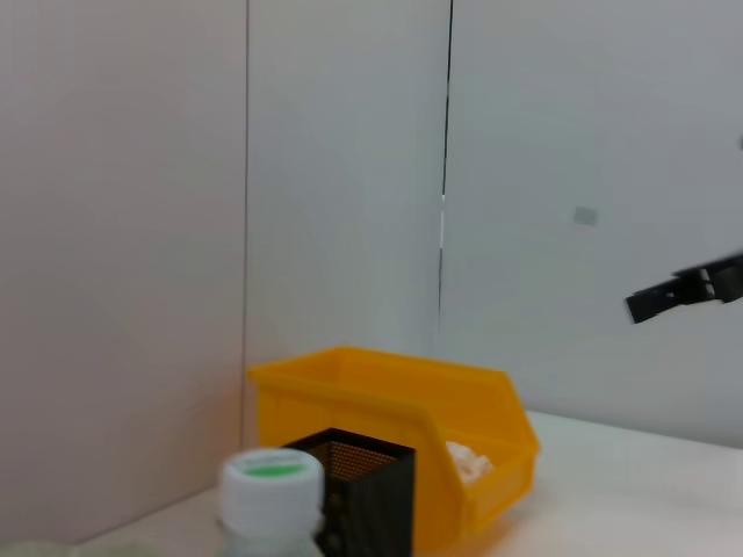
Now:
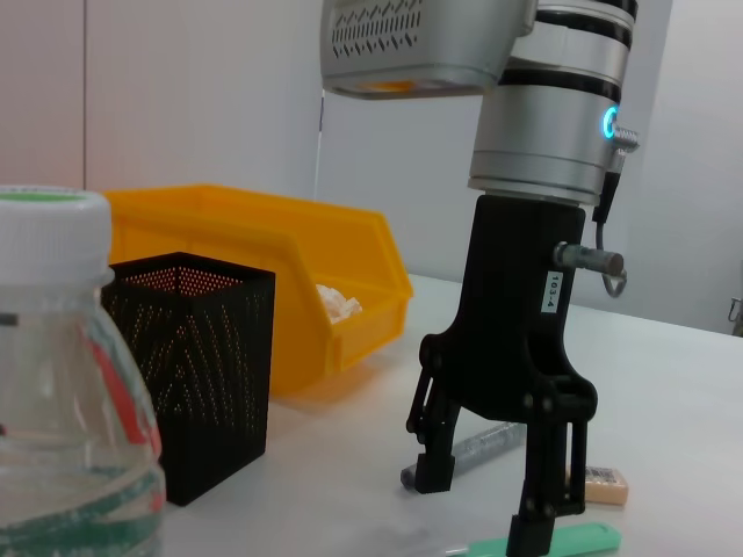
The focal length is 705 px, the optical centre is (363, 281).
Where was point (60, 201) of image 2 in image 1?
[290, 472]
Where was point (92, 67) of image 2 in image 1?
[250, 258]
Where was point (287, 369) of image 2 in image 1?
[426, 529]
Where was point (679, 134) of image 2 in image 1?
out of view
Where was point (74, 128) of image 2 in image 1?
[236, 309]
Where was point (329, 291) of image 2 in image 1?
[459, 448]
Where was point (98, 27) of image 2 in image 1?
[255, 225]
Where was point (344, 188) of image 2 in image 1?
[464, 330]
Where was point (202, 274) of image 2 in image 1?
[351, 447]
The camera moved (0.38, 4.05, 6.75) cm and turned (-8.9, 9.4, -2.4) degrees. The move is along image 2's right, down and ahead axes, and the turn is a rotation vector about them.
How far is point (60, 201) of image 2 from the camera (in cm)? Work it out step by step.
Same point in image 1: (290, 472)
Lens distortion: small
Corrected for the turn = (290, 472) rotated by (8.9, -9.4, 2.4) degrees = (168, 357)
Shift in y = 357 - 201 = 156 px
Pixels from centre = 357 - 281 = 76 px
Depth = (focal length × move down - pixels from centre × move ahead) / shift = (705 × 4.05 - 76 × 6.75) / 156 = (2855.25 - 513) / 156 = 2342.25 / 156 = 15.0 cm
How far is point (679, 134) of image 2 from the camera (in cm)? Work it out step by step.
Same point in image 1: out of view, so can't triangulate
Depth by eye ≈ 226.9 cm
